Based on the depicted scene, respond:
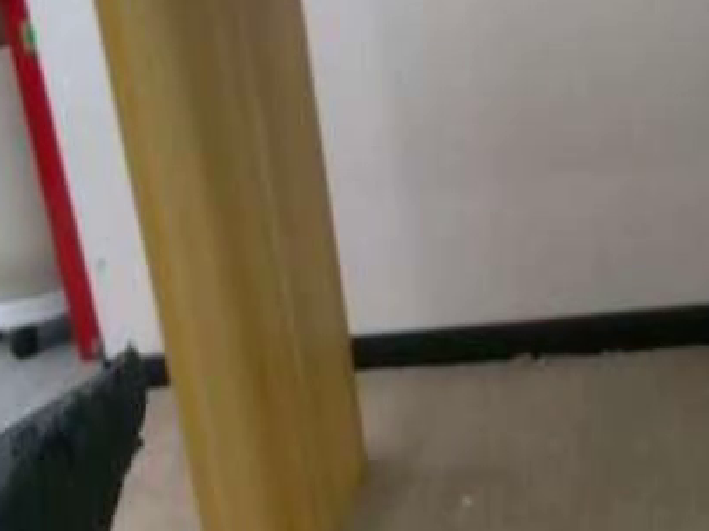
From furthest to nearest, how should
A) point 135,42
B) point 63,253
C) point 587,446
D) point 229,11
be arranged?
point 63,253, point 587,446, point 229,11, point 135,42

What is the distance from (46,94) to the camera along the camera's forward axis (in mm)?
1625

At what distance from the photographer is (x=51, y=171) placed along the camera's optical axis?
1655 millimetres

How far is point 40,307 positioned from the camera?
1.793 meters

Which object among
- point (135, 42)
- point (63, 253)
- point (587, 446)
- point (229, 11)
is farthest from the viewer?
point (63, 253)

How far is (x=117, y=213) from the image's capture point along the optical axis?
1.478 meters

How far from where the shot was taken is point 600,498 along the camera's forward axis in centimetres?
93.7

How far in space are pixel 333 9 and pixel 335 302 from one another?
0.397 metres

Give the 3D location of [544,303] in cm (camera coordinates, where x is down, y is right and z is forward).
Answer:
(4.6, 29.6, 127.4)

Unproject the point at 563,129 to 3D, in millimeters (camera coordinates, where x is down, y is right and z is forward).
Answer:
(-147, 308, 1220)

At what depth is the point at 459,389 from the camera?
1.246 metres

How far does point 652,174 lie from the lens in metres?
1.189

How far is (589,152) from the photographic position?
1213mm

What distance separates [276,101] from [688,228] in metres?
0.624

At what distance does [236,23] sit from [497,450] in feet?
1.696

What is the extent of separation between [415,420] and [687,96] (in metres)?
0.514

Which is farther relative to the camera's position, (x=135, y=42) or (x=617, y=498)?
(x=617, y=498)

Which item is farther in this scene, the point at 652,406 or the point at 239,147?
the point at 652,406

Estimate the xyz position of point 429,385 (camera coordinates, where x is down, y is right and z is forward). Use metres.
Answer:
(0.142, 0.118, 1.280)

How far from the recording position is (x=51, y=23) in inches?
57.19

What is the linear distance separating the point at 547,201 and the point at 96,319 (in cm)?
81.6

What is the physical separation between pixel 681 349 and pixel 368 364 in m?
0.497

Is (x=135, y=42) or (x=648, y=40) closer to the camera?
(x=135, y=42)
